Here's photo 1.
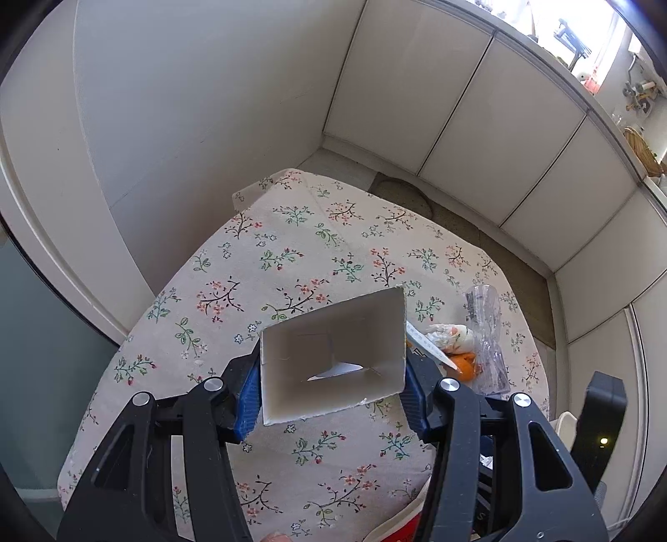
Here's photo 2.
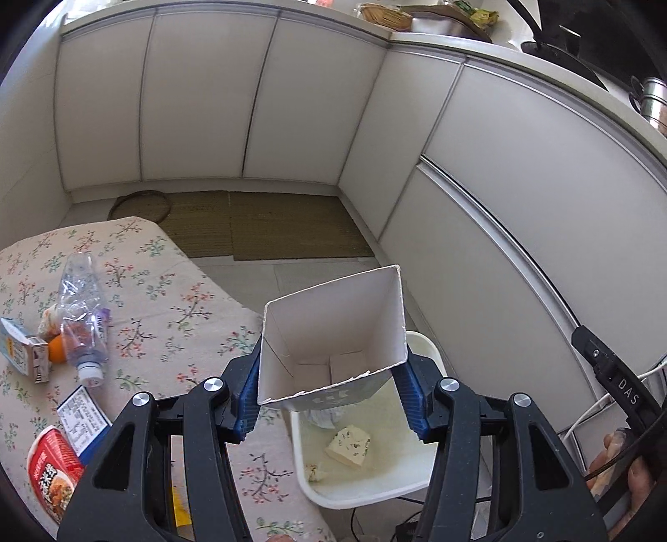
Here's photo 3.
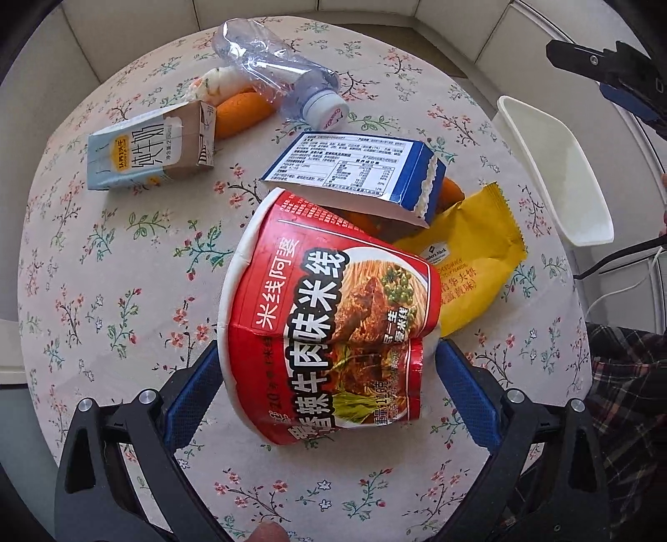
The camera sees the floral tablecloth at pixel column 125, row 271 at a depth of six inches.
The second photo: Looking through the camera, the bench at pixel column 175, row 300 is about twelve inches away.
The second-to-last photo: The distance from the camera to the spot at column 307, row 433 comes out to sixteen inches.
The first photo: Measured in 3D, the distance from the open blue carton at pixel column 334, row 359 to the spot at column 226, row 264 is nine inches.
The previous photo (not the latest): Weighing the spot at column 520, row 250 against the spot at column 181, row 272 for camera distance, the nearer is the spot at column 181, row 272.
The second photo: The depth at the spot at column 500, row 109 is fifteen inches.
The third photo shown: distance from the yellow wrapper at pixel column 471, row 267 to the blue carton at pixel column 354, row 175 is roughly four inches
